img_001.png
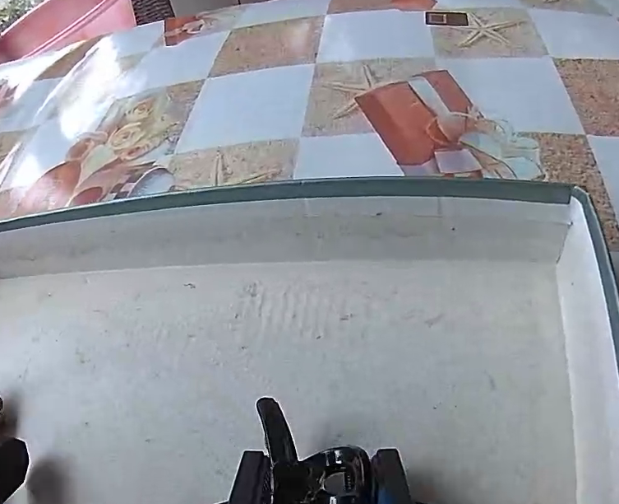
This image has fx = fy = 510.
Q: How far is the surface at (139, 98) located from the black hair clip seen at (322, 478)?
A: Around 25.5 cm, point to point.
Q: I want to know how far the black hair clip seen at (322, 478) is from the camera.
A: It's about 10.5 cm away.
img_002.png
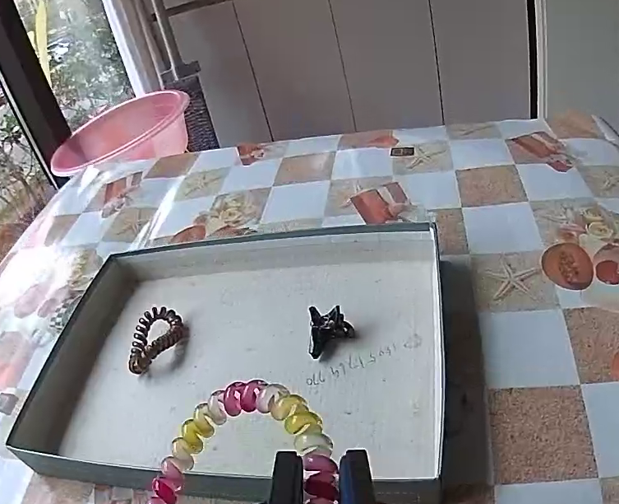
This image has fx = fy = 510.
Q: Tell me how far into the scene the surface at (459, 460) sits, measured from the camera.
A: It's roughly 25.9 cm from the lens.
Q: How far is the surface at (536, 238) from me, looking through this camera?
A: Depth: 39.2 cm.
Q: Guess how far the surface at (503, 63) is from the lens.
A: That's 141.1 cm.
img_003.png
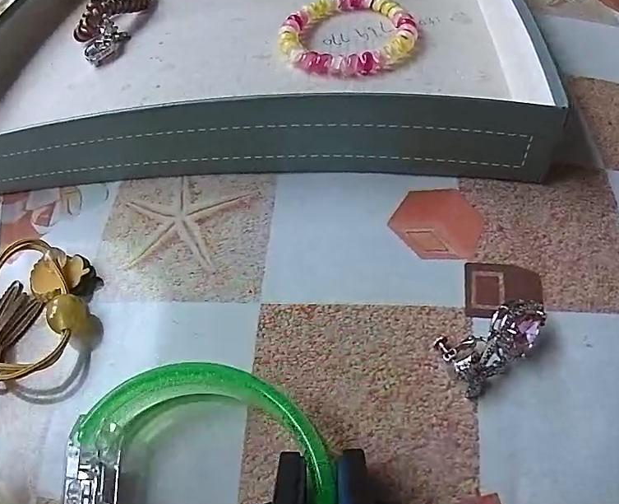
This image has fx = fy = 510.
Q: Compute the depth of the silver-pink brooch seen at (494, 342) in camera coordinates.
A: Somewhere near 13.0 cm.
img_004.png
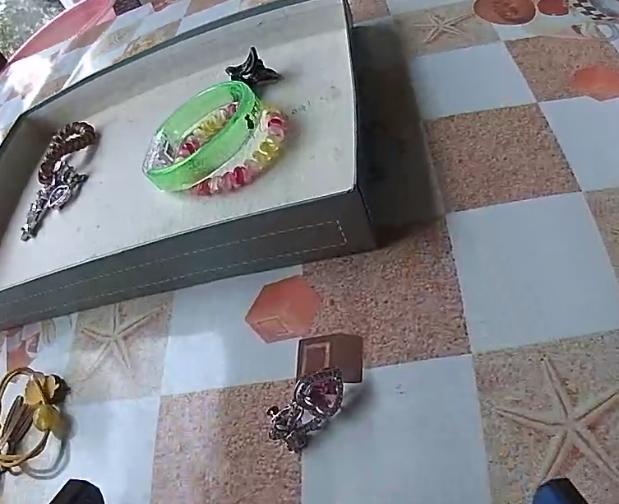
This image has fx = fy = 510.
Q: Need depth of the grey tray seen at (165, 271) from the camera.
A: I'd estimate 22.3 cm.
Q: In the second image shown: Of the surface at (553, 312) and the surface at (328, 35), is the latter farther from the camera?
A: yep
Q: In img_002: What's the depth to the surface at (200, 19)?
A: It's roughly 146.3 cm from the lens.
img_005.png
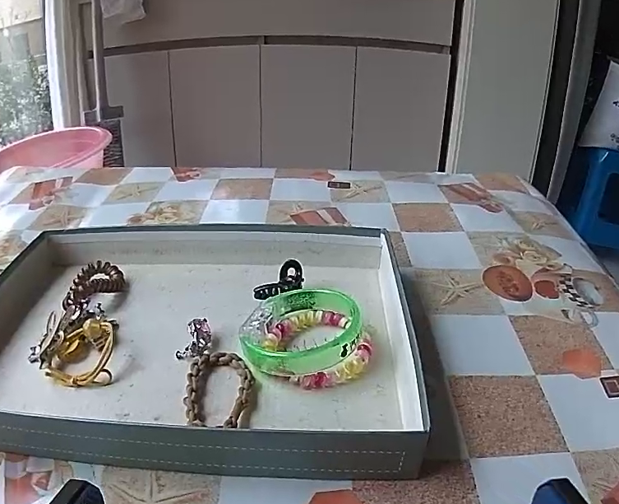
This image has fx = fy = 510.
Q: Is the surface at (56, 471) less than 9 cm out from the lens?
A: nope
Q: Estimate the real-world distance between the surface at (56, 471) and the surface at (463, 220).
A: I get 42.0 cm.
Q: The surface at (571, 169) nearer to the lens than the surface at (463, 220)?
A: nope
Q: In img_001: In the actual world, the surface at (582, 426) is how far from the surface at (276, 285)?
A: Around 10.6 cm.
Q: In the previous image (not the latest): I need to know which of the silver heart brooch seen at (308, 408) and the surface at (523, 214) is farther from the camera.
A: The surface at (523, 214).
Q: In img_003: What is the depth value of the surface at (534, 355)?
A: Roughly 13.5 cm from the viewpoint.
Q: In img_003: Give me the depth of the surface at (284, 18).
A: 24.8 cm, roughly.
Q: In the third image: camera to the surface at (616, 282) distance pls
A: Estimated at 14.7 cm.
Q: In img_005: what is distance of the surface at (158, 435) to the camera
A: Its depth is about 21.4 cm.
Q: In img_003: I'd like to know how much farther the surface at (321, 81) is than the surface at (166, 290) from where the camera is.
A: Looks like 5.0 cm.
